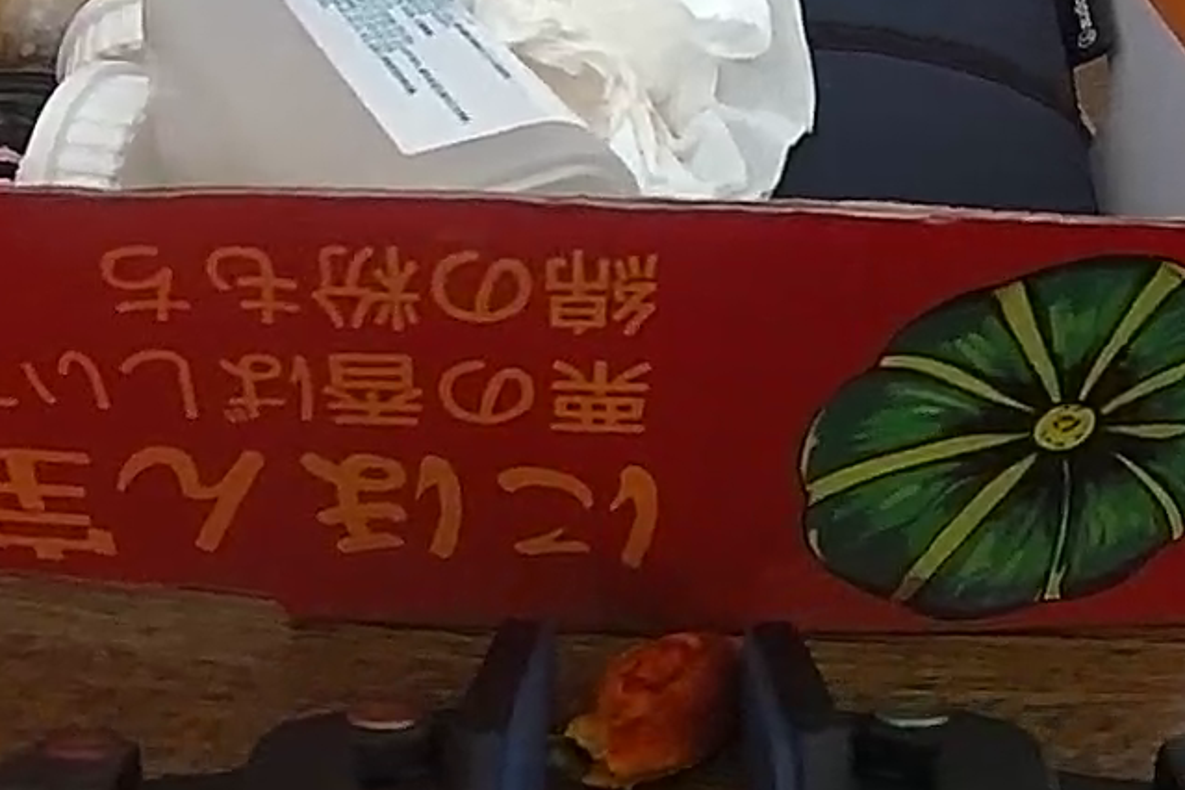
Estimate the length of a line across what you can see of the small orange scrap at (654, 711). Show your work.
True size: about 1.7 cm
Endpoints: (635, 645), (674, 778)
Apparent size = sqrt((674 - 635)^2 + (778 - 645)^2) = 139 px
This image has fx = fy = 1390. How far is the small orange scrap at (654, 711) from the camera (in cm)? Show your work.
Distance = focal length * true size / apparent size = 1390 * 1.7 / 139 = 17.0 cm
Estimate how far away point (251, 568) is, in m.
0.17
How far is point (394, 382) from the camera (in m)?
0.15
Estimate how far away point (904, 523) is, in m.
0.17
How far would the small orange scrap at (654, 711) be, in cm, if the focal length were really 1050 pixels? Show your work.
Distance = focal length * true size / apparent size = 1050 * 1.7 / 139 = 12.8 cm
